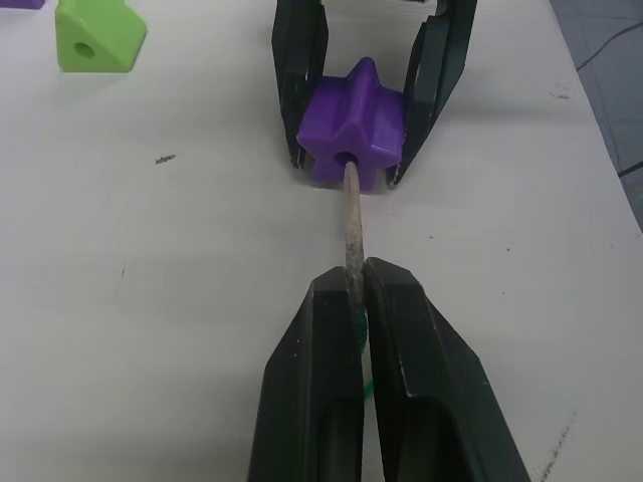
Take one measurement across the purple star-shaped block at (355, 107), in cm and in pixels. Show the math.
Actual span ≈ 3.3 cm
Opposite edges: (346, 161), (365, 57)
Apparent span = √((365 − 346)² + (161 − 57)²) = 106 px
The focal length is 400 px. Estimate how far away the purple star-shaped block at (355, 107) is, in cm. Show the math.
Distance = focal length × actual span / apparent span = 400 × 3.3 / 106 = 12.5 cm
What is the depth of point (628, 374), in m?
0.109
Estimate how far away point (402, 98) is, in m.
0.132
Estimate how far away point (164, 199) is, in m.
0.141
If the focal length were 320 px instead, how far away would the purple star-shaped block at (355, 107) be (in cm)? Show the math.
Distance = focal length × actual span / apparent span = 320 × 3.3 / 106 = 10.0 cm
